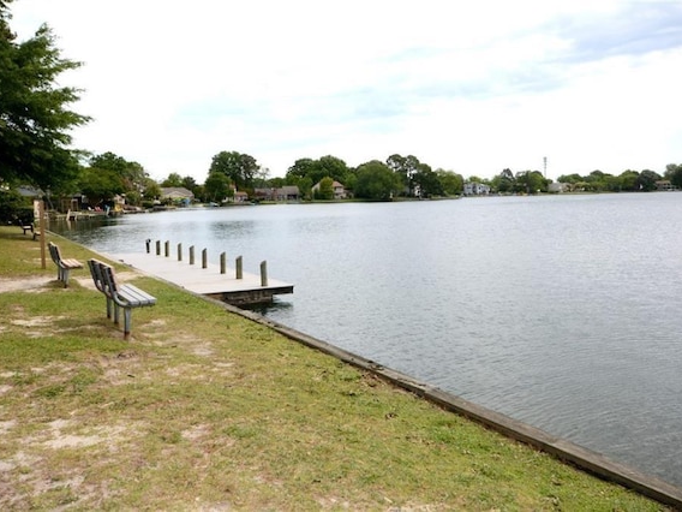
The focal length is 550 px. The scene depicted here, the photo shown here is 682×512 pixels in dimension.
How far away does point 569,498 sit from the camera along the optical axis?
442 cm

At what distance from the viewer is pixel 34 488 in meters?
3.84

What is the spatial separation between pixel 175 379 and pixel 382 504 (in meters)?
3.40

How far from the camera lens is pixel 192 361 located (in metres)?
7.31

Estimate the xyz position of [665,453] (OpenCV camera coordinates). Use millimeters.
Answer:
(4316, 2626, 7326)

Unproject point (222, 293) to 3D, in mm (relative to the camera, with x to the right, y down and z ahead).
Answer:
(-3505, 1123, 16305)

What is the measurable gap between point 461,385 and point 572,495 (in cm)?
546

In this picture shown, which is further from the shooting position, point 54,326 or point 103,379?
point 54,326

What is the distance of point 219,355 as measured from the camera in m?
7.79

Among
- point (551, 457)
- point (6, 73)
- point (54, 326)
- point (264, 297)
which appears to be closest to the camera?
point (551, 457)

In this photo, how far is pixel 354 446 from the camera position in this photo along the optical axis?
4.89 meters

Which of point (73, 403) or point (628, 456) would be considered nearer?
point (73, 403)

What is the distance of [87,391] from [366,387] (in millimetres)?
3200

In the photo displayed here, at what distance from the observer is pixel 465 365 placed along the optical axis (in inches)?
435

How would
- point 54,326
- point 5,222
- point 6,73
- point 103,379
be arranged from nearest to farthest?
point 103,379 < point 54,326 < point 6,73 < point 5,222

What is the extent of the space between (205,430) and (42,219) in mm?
14001

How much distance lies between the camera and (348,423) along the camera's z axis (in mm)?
5488

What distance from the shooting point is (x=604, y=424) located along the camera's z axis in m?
8.27

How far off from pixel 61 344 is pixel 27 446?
3.30 meters

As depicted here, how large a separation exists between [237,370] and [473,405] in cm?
295

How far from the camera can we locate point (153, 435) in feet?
15.6

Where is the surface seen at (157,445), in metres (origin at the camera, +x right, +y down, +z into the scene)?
(-1.52, 1.57, 4.58)

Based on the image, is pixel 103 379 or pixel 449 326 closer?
pixel 103 379
